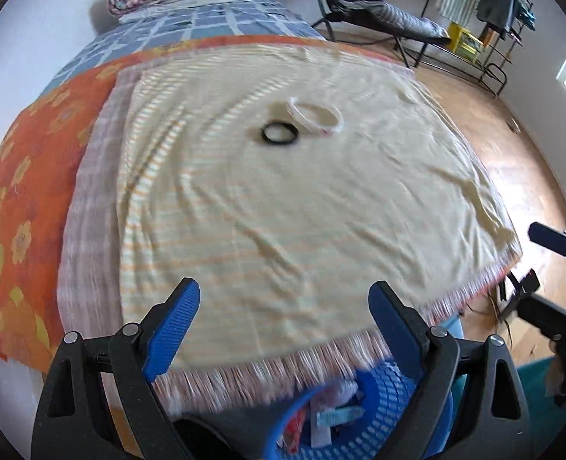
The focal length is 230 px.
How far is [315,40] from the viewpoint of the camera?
1.504ft

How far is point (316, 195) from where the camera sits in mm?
224

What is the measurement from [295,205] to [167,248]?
120mm

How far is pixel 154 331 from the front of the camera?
0.070 meters

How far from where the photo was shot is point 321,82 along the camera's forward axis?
31.8 cm

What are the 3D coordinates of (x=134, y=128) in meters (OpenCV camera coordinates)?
(-0.187, -0.126, 0.231)

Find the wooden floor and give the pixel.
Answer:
(517,160)

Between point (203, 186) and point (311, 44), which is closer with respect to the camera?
point (203, 186)

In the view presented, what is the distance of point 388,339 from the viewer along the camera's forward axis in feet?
0.283

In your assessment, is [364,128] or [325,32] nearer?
[364,128]

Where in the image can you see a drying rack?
[484,68]

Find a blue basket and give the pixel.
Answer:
(342,415)

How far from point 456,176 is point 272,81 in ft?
1.020

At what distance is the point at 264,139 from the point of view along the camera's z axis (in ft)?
0.803

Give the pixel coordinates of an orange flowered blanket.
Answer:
(34, 192)

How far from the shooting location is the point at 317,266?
19.6 centimetres

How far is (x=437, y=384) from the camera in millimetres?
45

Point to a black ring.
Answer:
(279, 134)

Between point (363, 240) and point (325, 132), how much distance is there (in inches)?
5.57

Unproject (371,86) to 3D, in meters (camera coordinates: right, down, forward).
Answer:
(0.160, -0.257, 0.343)

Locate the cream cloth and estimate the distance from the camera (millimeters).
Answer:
(281, 213), 210 millimeters

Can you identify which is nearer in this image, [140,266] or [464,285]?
[140,266]

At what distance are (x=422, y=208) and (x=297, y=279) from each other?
17.2 centimetres
